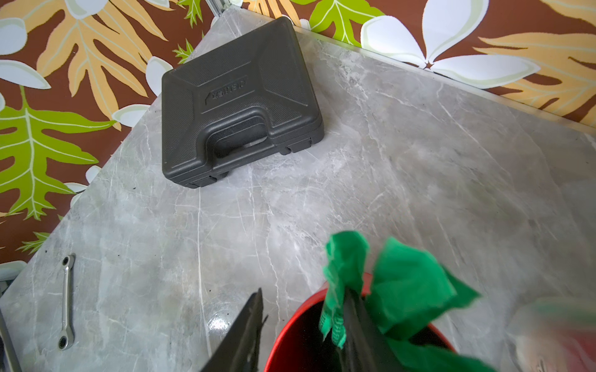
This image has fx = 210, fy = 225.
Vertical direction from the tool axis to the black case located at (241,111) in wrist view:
up
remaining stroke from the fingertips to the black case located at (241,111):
23 centimetres
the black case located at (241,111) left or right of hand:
left
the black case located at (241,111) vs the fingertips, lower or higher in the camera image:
higher
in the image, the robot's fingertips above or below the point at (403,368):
above
